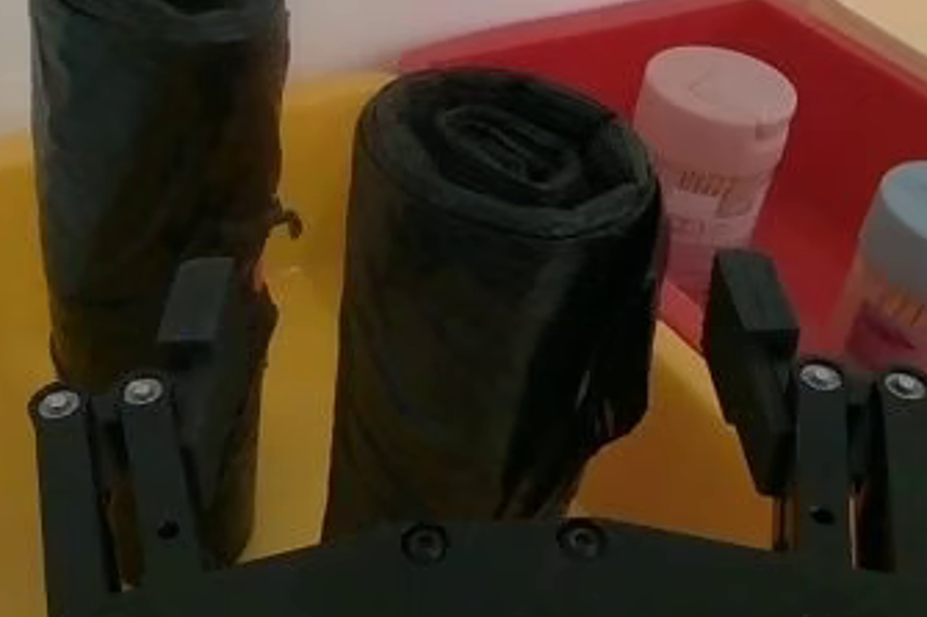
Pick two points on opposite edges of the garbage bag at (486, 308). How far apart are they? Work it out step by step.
True size ≈ 4.9 cm
Opposite edges: (344, 297), (651, 321)
Size in the image = √((651 - 344)² + (321 - 297)²) = 308 px
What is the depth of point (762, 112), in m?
0.358
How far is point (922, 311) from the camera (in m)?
0.312
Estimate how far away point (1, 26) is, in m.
0.300
